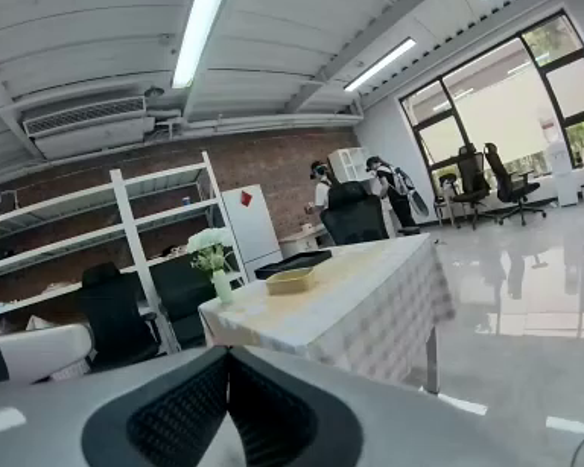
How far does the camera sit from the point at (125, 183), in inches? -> 70in, roughly.
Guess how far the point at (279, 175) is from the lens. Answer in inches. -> Around 141in.
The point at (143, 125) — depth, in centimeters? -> That's 207cm.
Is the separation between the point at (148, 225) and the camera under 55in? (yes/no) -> No.
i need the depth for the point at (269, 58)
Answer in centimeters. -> Close to 236cm.
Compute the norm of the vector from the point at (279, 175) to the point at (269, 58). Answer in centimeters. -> Roughly 169cm.
